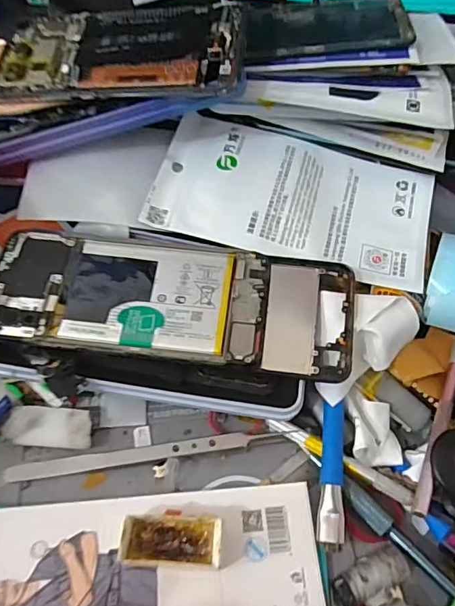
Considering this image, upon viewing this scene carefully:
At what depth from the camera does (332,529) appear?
0.247 m

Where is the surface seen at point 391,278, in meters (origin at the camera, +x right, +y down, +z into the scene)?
(0.101, -0.015, 0.305)

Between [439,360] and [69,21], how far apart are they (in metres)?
0.330

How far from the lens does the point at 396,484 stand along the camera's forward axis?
261 mm

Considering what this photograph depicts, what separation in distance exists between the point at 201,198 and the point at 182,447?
158mm

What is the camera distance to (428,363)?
0.979 feet

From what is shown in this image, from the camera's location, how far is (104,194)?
323 mm

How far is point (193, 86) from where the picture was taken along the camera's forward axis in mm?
299

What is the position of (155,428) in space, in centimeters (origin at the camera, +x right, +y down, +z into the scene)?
(-4.2, 7.4, 28.8)

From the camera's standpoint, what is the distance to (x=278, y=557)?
0.797ft

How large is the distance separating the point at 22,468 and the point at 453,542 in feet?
0.739

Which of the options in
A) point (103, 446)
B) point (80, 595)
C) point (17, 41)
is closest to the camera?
point (80, 595)

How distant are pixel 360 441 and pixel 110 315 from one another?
0.153 m

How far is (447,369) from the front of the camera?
0.297 metres

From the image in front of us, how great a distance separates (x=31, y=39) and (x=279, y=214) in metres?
0.205

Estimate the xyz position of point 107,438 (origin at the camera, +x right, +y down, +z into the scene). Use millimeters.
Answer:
(-69, 78, 281)

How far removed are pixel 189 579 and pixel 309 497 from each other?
72 mm

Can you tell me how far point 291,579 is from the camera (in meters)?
0.239

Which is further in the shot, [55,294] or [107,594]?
[55,294]

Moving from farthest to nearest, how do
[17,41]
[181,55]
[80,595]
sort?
1. [17,41]
2. [181,55]
3. [80,595]

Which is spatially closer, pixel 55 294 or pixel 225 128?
pixel 55 294

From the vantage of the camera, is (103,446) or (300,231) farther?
(300,231)

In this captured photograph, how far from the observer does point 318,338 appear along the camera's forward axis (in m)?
0.285
